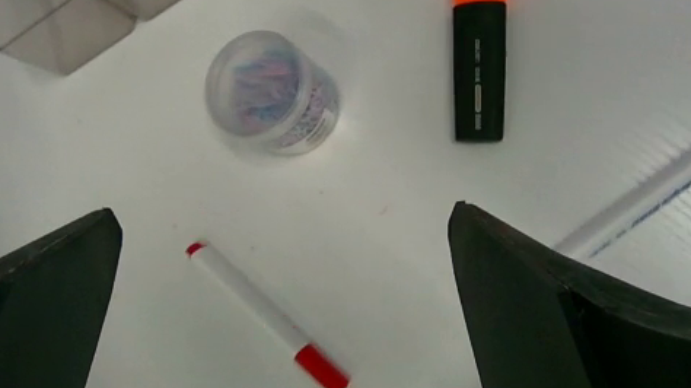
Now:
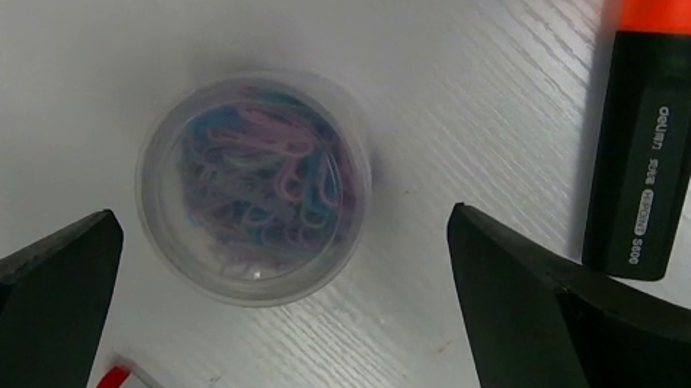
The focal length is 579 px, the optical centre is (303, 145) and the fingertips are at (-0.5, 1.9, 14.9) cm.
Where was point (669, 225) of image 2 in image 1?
[499, 106]
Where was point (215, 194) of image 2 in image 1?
[245, 103]
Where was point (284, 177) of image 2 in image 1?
[276, 88]
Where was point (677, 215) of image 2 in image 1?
[501, 99]
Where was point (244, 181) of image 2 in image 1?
[258, 93]
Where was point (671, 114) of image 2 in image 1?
[483, 42]
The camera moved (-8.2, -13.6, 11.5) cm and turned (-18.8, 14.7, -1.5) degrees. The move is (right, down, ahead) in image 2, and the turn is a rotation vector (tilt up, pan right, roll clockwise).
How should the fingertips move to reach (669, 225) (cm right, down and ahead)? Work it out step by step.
In image 1: (499, 106)
Lens distortion: small
With the camera's turn undone = (499, 106) rotated by (18.8, -14.7, 1.5) degrees = (354, -86)
Disparity in x = 354 - 669 = -315 px
Pixels from centre = 354 - 303 = 51 px
Depth = (focal length * move right - pixels from centre * move ahead) / disparity = (579 * (-8.2) - 51 * 11.5) / (-315) = (-4747.8 - 586.5) / (-315) = -5334.3 / (-315) = 16.9 cm
Right of the camera ~ 10.8 cm
Down from the camera ~ 2.4 cm
Offset = (right, down, depth) - fingertips = (10.8, 2.4, 16.9) - (-0.5, 1.9, 14.9) = (11.3, 0.5, 2.0) cm
Would the fingertips close on that exact spot? no
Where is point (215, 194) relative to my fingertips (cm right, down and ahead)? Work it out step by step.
In image 1: (245, 103)
Lens distortion: small
With the camera's turn undone = (245, 103) rotated by (18.8, -14.7, 1.5) degrees = (78, -115)
Disparity in y = -115 - 194 = -309 px
Pixels from centre = -115 - 145 = -260 px
Depth = (focal length * move down - pixels from centre * move ahead) / disparity = (579 * (-13.6) - (-260) * 11.5) / (-309) = (-7874.4 - (-2990)) / (-309) = -4884.4 / (-309) = 15.8 cm
Right of the camera = (x - centre x) * depth / focal length = (215 - 303) * 15.8 / 579 = -2.4 cm
Down from the camera = (y - centre y) * depth / focal length = (194 - 145) * 15.8 / 579 = 1.3 cm
Offset = (right, down, depth) - fingertips = (-2.4, 1.3, 15.8) - (-0.5, 1.9, 14.9) = (-1.9, -0.6, 0.9) cm
Would the fingertips close on that exact spot? maybe
